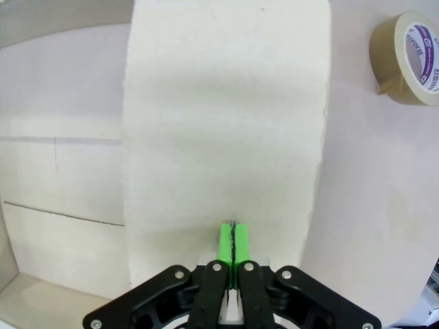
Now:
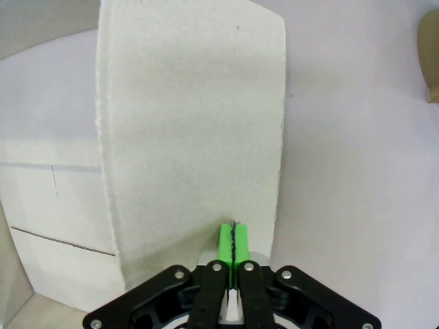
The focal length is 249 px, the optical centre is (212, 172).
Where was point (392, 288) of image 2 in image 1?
[358, 262]
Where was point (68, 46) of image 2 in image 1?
[81, 35]
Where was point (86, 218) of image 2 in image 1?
[82, 187]
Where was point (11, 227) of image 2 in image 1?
[3, 202]
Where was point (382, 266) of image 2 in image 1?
[346, 238]
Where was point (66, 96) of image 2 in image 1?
[76, 77]
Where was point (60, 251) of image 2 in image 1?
[52, 223]
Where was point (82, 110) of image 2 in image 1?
[90, 89]
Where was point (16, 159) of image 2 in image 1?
[19, 133]
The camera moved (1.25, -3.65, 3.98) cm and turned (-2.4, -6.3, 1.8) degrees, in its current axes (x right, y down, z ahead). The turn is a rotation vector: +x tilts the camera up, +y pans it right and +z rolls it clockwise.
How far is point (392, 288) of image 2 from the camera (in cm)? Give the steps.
In image 1: (358, 262)
Lens distortion: too large to triangulate
Depth by eye: about 21.1 cm
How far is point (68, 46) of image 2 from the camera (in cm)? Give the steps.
In image 1: (81, 35)
Lens distortion: too large to triangulate
Depth by eye: about 18.5 cm
